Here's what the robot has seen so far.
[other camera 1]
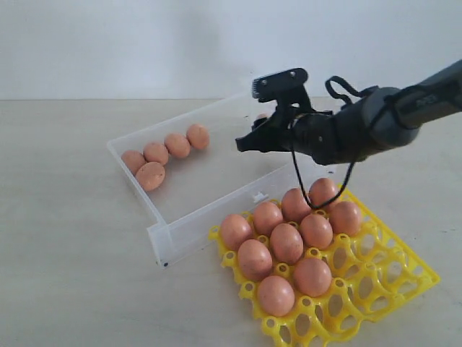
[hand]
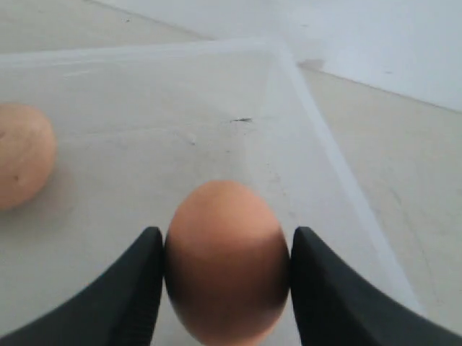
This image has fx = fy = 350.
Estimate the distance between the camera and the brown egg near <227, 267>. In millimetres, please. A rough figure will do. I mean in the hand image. 99 mm
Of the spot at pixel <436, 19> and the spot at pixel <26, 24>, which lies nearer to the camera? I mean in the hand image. the spot at pixel <436, 19>
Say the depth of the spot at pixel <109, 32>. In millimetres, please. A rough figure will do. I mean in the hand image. 314 mm
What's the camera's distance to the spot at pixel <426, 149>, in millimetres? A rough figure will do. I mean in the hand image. 251 mm
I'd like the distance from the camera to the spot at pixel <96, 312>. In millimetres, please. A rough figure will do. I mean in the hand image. 71 mm
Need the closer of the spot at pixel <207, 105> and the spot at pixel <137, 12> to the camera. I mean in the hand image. the spot at pixel <207, 105>
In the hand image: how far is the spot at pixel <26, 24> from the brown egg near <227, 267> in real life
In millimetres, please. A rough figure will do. 312 mm
